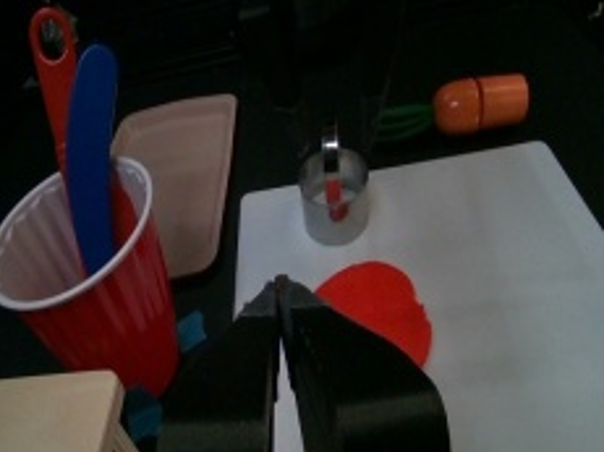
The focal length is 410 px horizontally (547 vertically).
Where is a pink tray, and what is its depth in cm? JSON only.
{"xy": [184, 171], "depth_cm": 44.4}
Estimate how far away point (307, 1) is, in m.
0.520
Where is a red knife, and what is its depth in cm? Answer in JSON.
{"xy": [50, 66], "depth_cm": 25.6}
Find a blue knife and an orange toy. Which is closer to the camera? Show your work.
Blue knife: at (92, 145), depth: about 25.5 cm
Orange toy: at (487, 100), depth: about 36.1 cm
Depths: 25.5 < 36.1
Answer: blue knife
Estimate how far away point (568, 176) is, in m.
0.335
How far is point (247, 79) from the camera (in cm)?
53.2
